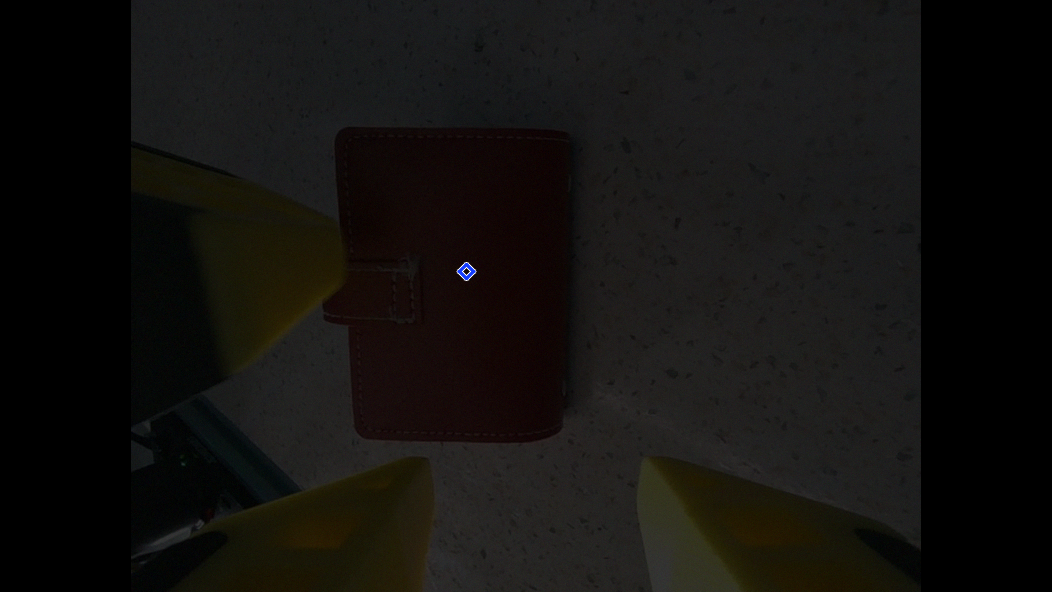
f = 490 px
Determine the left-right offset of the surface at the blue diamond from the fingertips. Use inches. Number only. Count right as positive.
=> -0.9
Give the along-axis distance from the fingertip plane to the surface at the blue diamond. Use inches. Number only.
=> 3.0
